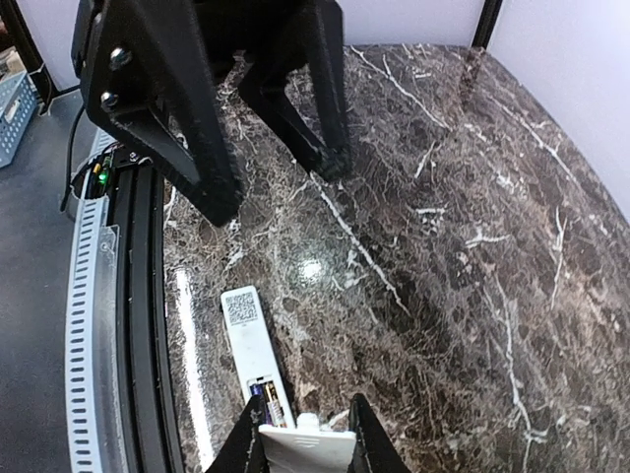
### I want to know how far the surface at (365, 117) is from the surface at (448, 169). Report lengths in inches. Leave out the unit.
5.7

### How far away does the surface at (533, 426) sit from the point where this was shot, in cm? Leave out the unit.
25.5

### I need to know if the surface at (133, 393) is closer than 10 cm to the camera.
no

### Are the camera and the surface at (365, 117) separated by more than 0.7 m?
no

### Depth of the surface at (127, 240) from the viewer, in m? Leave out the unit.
0.363

